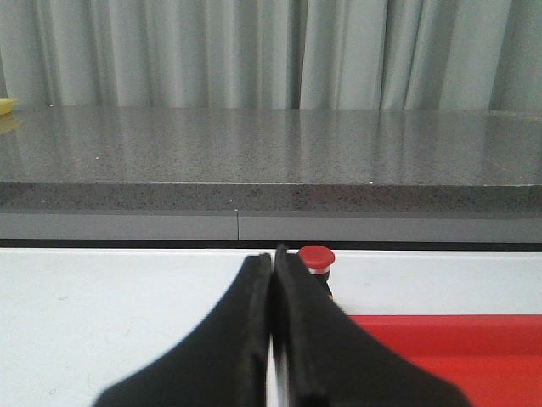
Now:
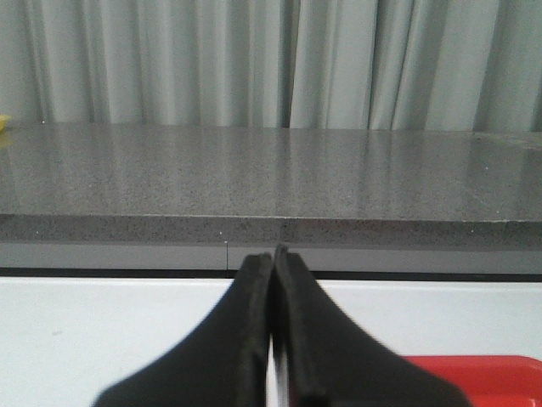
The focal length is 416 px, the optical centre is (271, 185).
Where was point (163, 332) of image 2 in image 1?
[172, 298]
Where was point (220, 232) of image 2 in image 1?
[230, 199]
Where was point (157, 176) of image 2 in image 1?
[165, 149]
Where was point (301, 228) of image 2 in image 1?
[314, 195]
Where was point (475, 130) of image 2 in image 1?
[490, 108]
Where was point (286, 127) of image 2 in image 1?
[296, 108]
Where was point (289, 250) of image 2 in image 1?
[301, 218]
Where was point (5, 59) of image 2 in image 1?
[12, 42]
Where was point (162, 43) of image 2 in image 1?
[169, 23]
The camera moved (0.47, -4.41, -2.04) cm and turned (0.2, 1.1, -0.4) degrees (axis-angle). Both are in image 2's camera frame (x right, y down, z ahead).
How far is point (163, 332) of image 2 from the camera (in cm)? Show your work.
In image 1: (172, 298)
Lens distortion: small
Without the rotation = (172, 298) rotated by (-0.2, -1.1, 0.4) degrees = (163, 299)
Disparity in y = 299 - 332 = -33 px
Pixels from centre = 299 - 185 = 114 px
Depth = (focal length · move down - pixels from centre · move ahead) / disparity = (416 · (-4.41) - 114 · (-2.04)) / (-33) = (-1834.56 - (-232.56)) / (-33) = -1602 / (-33) = 48.5 cm
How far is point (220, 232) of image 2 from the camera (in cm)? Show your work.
In image 1: (230, 199)
Lens distortion: small
Without the rotation = (230, 199) rotated by (-0.2, -1.1, 0.4) degrees = (222, 200)
Disparity in y = 200 - 232 = -32 px
Pixels from centre = 200 - 185 = 15 px
Depth = (focal length · move down - pixels from centre · move ahead) / disparity = (416 · (-4.41) - 15 · (-2.04)) / (-32) = (-1834.56 - (-30.6)) / (-32) = -1803.96 / (-32) = 56.4 cm
